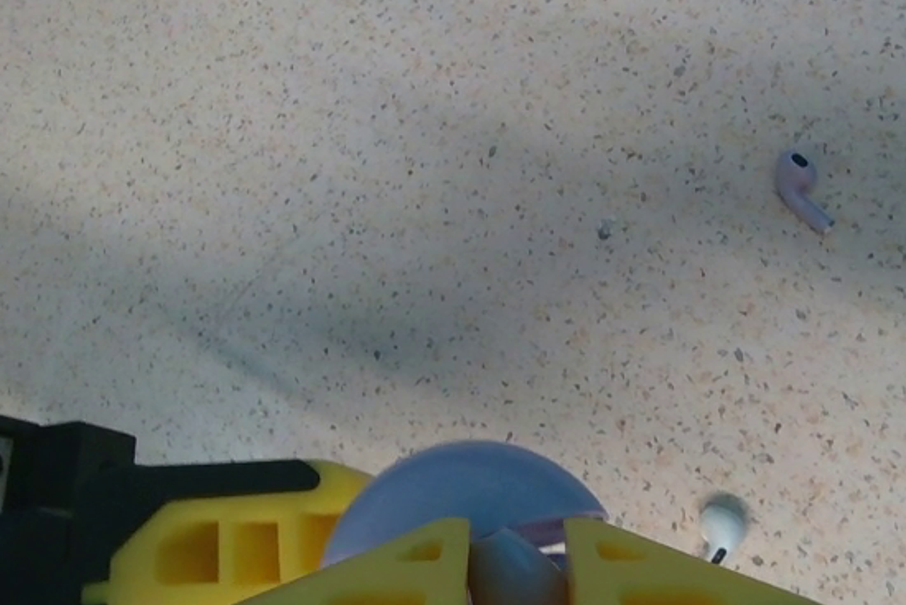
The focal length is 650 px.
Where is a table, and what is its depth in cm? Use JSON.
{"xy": [392, 159], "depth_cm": 30.6}
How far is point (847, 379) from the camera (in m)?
0.23
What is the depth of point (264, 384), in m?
0.31
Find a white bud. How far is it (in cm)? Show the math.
Pixel: (722, 525)
Edges: (700, 528), (747, 528)
Size in the image = 747 - 700 = 47 px
True size: about 1.6 cm
Distance = focal length * true size / size in the image = 650 * 1.6 / 47 = 22.1 cm
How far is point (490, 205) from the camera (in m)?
0.28
